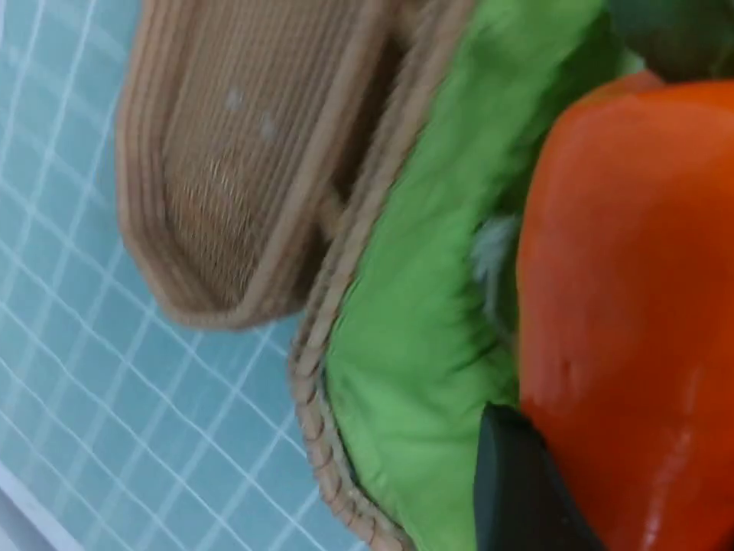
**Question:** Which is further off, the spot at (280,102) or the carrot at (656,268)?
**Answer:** the spot at (280,102)

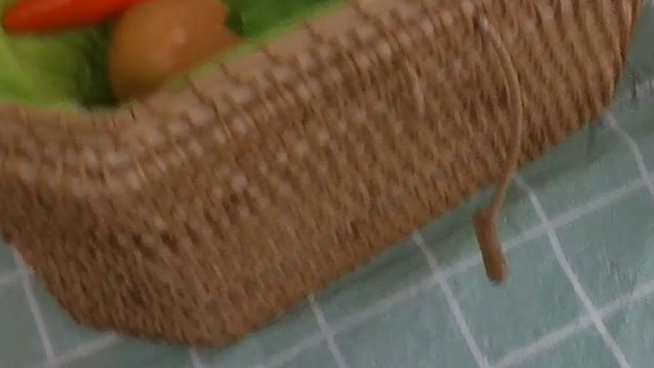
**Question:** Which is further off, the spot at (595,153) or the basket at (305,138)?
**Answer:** the spot at (595,153)

